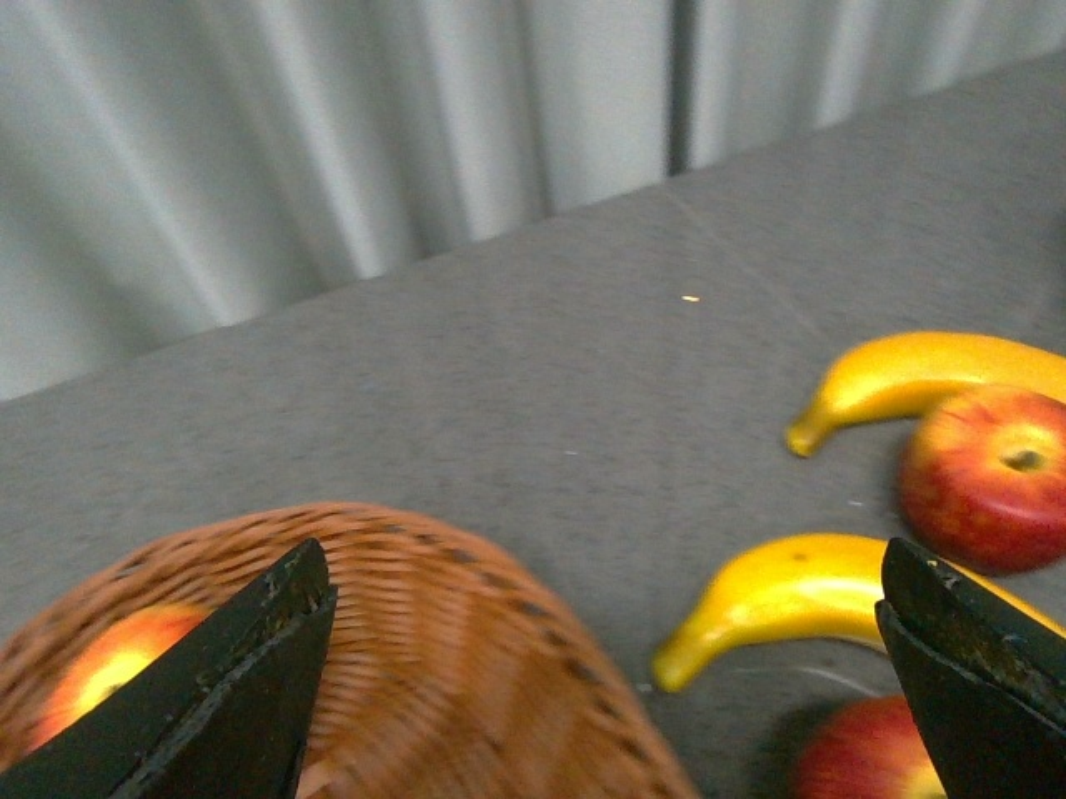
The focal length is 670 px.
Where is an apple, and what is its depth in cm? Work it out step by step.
Position in the image: (983, 465)
Edge pixels: (981, 385), (981, 571)
Size in the image = 571 - 385 = 186 px
Actual size ≈ 7.3 cm
Distance from the camera = focal length × actual size / size in the image = 670 × 7.3 / 186 = 26.3 cm
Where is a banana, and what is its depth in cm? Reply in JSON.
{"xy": [896, 375], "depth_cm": 31.2}
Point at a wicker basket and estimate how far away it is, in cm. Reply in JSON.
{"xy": [468, 686], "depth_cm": 24.3}
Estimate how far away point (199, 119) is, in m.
0.376
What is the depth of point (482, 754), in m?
0.235
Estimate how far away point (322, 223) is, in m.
0.458
